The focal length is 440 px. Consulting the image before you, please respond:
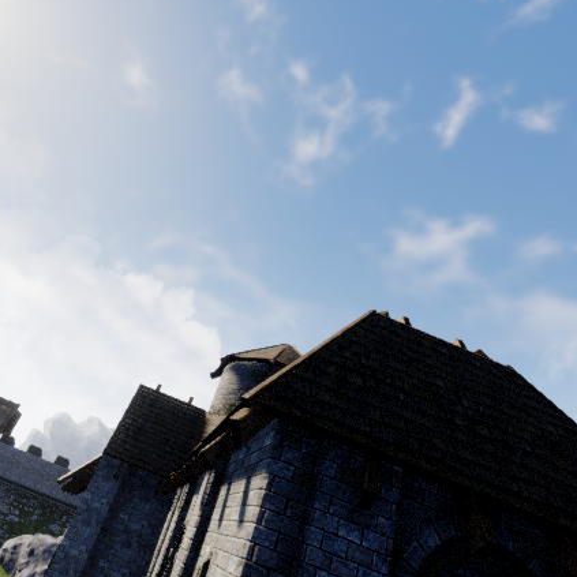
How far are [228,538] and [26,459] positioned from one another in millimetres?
40969

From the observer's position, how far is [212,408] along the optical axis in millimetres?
19451

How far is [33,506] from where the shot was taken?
35.8m

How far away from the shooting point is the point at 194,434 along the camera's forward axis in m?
17.1

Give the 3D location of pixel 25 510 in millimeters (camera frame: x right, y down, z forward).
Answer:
(-23530, 20024, 35427)

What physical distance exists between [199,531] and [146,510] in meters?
9.01

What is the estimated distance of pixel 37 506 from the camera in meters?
35.7

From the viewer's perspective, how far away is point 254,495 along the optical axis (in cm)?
527

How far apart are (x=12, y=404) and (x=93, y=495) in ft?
111

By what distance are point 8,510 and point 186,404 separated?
30.2 meters

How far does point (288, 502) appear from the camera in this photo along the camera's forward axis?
5087 millimetres

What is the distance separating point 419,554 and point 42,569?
20.1 m

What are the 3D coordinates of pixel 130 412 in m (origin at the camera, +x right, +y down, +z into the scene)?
(-6.37, 5.04, 16.52)

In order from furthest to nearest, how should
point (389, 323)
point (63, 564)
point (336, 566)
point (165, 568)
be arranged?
point (63, 564) > point (165, 568) > point (389, 323) > point (336, 566)

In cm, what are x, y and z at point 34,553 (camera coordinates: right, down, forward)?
(-1196, 1255, 1869)

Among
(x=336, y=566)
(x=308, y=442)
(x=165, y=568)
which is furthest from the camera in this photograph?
(x=165, y=568)

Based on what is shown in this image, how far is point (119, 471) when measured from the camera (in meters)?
14.3

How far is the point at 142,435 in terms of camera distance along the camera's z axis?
15.9m

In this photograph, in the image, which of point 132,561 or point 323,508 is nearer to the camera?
point 323,508

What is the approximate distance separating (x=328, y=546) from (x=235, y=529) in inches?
51.2

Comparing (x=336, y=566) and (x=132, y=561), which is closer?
(x=336, y=566)

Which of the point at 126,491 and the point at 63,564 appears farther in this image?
the point at 126,491

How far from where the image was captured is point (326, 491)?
5.10 metres
